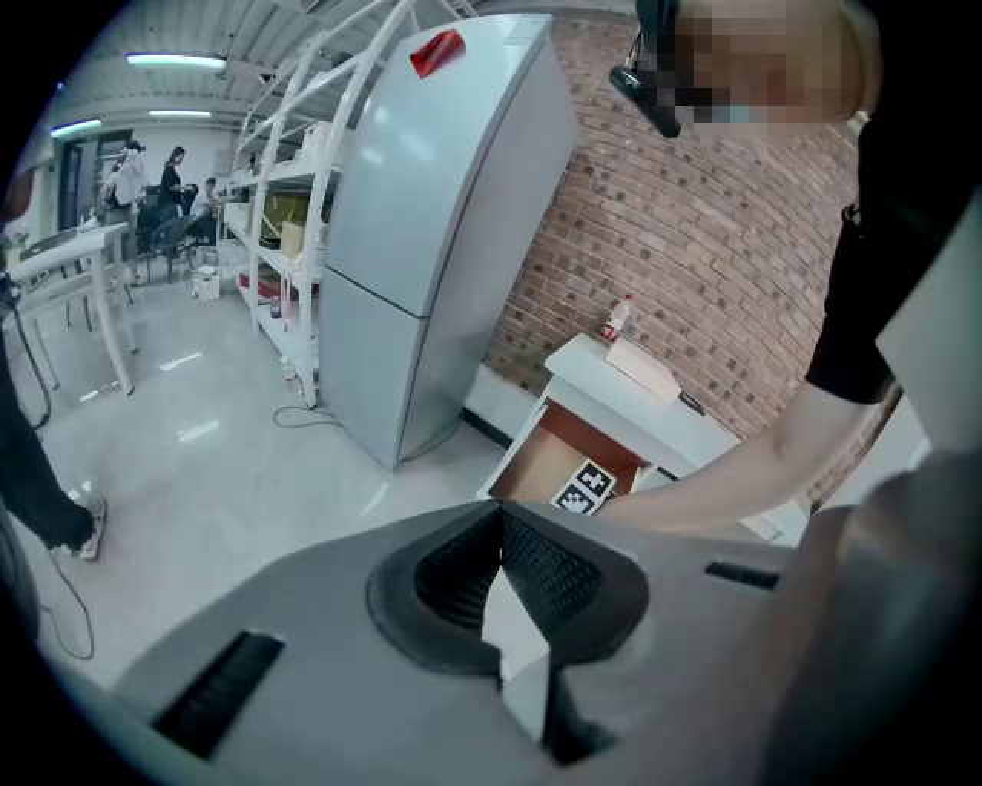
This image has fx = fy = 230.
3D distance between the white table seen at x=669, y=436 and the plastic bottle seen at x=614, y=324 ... 51.7 cm.
